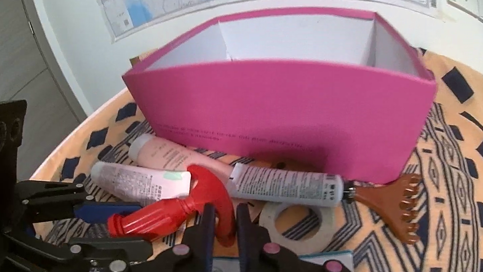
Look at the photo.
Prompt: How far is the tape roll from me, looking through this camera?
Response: 12.4cm.

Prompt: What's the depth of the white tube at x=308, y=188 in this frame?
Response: 13.5cm.

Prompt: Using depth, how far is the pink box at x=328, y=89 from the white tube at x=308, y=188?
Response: 6.9cm.

